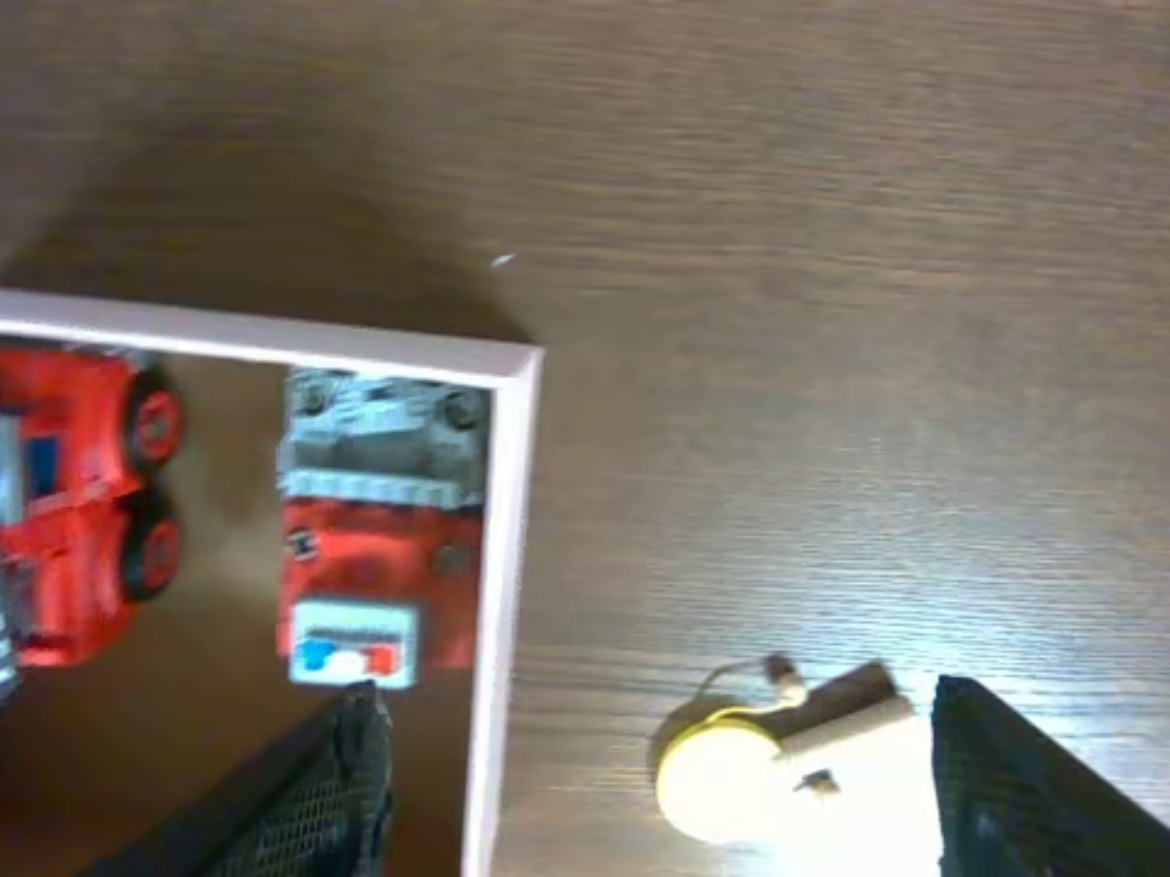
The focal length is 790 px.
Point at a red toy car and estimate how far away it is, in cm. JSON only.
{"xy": [86, 539], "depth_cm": 22.7}
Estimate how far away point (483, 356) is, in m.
0.218
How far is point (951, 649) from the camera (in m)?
0.306
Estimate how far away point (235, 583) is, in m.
0.277
